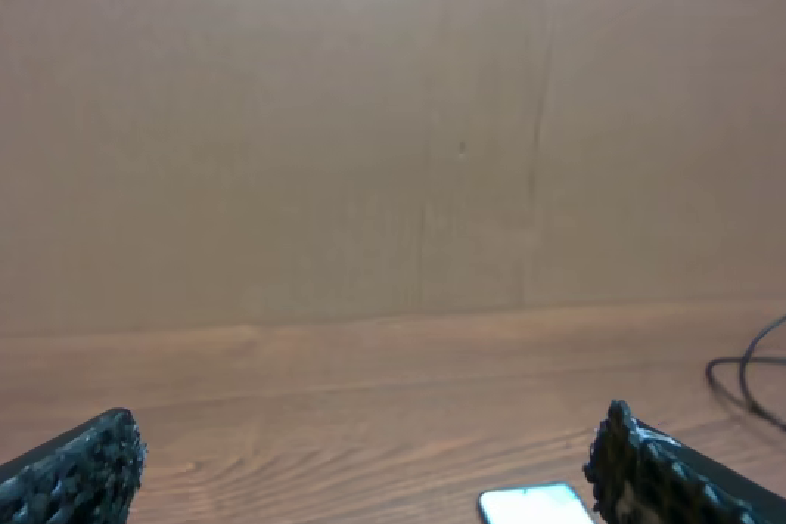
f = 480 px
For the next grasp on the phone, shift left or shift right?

right

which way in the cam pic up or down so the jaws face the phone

down

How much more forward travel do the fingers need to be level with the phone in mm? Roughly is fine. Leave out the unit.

165

